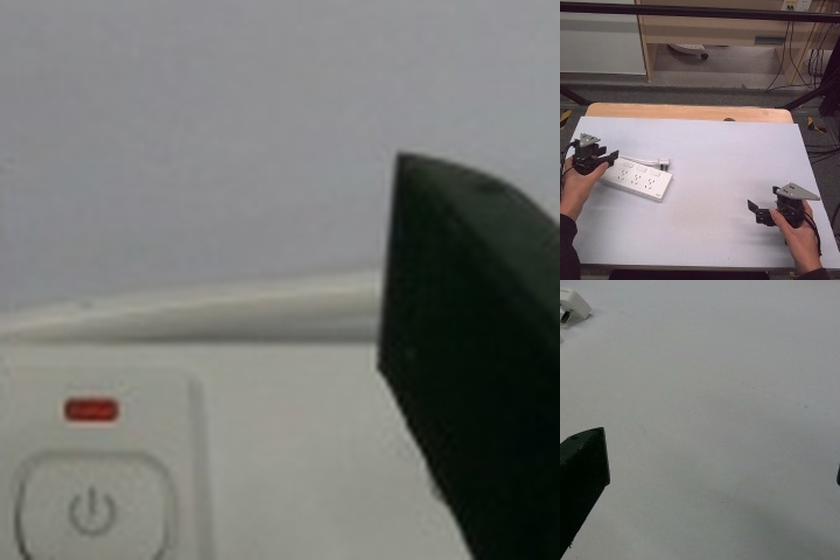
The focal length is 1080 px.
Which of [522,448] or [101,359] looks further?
[101,359]

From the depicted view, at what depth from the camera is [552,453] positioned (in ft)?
0.26

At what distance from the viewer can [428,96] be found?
0.711 ft

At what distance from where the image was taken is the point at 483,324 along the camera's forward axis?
0.09 m

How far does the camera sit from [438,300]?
95 mm

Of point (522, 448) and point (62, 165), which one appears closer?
point (522, 448)

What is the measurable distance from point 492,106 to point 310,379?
90 mm

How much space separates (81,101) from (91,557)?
0.10 meters

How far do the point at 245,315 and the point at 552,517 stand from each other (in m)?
0.09

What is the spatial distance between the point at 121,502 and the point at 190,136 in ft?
0.28

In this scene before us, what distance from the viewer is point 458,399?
0.09m

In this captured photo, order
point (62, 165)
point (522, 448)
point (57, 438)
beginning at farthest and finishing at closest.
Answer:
1. point (62, 165)
2. point (57, 438)
3. point (522, 448)

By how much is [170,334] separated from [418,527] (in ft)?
0.15

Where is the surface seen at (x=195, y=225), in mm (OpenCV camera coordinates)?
(-15, -10, 191)

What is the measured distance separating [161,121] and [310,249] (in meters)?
0.04

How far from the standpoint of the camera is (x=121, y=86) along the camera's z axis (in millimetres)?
205

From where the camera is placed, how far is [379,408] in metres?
0.15

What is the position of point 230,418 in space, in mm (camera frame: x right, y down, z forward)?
(-7, 18, 145)

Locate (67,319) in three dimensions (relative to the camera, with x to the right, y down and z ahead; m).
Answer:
(-0.033, 0.006, 0.166)

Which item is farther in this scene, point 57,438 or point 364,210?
point 364,210

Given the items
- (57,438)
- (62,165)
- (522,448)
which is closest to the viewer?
(522,448)

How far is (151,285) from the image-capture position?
0.601ft

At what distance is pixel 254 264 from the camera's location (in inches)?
7.44
